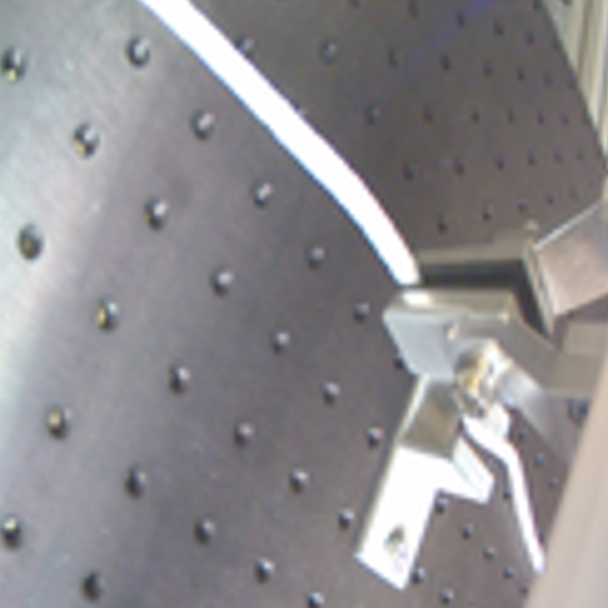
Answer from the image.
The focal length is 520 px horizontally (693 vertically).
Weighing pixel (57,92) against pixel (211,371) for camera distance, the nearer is pixel (57,92).
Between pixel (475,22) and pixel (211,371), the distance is 18.3 centimetres.
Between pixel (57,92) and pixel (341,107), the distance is 9.7 centimetres.
